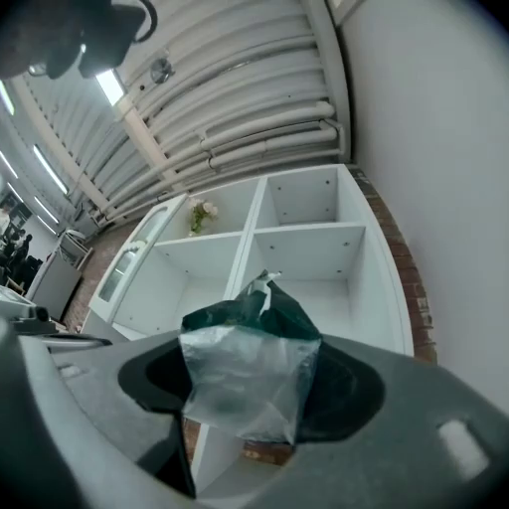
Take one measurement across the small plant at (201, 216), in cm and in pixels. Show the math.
Physical size ~ 12.4 cm
Edges: (191, 217), (217, 216)
Apparent size = sqrt((217 - 191)**2 + (217 - 216)**2) = 26 px
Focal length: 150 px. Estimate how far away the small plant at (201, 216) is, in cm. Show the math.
Distance = focal length * physical size / apparent size = 150 * 12.4 / 26 = 71.5 cm
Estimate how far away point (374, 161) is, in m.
0.743
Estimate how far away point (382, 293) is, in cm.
22.7
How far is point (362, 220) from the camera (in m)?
0.307
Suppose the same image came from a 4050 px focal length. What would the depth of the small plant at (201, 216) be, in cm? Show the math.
Distance = focal length * physical size / apparent size = 4050 * 12.4 / 26 = 1931.5 cm
